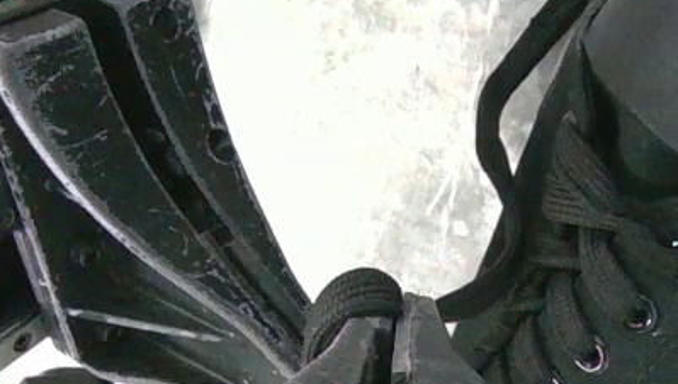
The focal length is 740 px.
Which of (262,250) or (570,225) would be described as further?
(262,250)

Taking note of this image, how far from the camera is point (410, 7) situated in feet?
0.969

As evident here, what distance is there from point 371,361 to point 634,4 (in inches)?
3.89

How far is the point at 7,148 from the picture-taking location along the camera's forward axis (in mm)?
169

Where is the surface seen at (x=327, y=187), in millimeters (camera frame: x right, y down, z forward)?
(-5, -2, 382)

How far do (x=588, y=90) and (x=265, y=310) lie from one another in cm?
9.4

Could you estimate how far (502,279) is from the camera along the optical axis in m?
0.179

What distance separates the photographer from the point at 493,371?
18.3cm

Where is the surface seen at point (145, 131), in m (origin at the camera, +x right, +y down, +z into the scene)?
(-0.045, -0.014, 0.182)

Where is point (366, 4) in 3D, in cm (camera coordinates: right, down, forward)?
(1.3, -8.2, 32.6)

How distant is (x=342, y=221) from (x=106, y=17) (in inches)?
8.41

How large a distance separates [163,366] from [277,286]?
0.042m

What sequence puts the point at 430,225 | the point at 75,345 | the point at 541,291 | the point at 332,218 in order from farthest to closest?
the point at 332,218 > the point at 430,225 > the point at 75,345 > the point at 541,291

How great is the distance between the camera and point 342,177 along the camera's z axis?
36.7cm

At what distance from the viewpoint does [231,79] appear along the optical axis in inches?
19.22

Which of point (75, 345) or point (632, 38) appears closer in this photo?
point (632, 38)

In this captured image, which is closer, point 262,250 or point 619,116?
point 619,116

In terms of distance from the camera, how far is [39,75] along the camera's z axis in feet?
0.523

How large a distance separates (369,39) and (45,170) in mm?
180

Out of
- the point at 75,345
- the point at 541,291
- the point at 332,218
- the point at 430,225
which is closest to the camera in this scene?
the point at 541,291

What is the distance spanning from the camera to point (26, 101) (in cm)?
15.8

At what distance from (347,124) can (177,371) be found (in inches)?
6.98

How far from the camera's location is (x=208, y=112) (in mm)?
190
